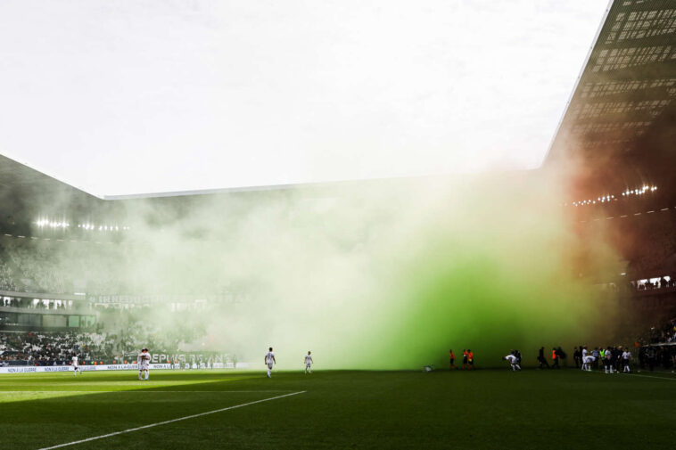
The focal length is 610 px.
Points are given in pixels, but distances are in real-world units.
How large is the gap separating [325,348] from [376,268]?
18.9 feet

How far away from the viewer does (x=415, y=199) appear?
37.3 meters

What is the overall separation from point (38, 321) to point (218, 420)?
4968cm

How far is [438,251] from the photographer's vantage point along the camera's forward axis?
3381cm

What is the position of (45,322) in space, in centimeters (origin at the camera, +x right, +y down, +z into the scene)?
(-2530, 839, 5253)

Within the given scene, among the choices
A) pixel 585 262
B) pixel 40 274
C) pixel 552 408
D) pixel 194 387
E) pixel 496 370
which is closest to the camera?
pixel 552 408

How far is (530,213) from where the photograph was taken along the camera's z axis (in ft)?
114

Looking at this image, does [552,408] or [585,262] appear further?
[585,262]

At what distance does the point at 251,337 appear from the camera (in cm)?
4609

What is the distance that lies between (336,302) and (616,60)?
2039 cm

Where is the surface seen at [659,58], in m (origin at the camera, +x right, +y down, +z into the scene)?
(17.47, -9.06, 33.06)

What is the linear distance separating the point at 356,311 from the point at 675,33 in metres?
21.8

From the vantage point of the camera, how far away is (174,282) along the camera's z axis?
53688 millimetres

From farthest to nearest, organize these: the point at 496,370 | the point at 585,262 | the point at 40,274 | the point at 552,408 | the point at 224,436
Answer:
the point at 40,274
the point at 585,262
the point at 496,370
the point at 552,408
the point at 224,436

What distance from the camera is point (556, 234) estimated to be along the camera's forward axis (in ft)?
115

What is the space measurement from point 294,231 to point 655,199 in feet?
94.0

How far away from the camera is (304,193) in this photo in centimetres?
4888

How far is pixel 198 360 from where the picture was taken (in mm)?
42188

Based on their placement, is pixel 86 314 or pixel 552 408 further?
pixel 86 314

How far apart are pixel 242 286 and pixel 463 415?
40374 millimetres

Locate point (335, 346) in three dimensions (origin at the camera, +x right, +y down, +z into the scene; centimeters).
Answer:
(-13, 704, 3531)

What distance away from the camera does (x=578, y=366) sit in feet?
105
